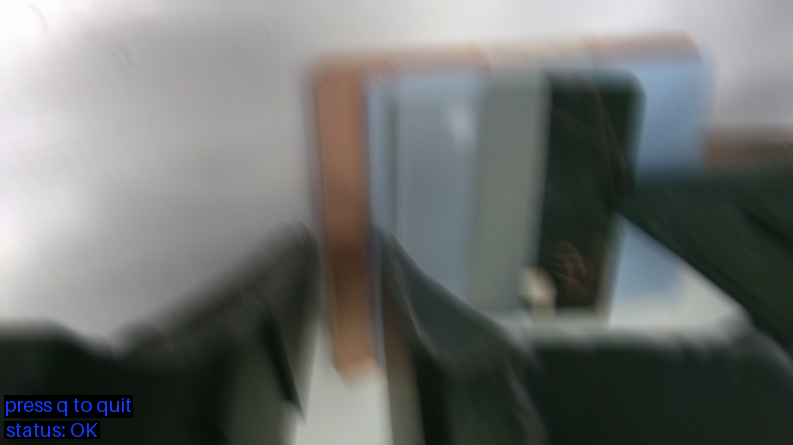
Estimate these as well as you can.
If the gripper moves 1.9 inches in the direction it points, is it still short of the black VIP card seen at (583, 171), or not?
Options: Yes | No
No
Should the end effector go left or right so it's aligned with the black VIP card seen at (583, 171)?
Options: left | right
right
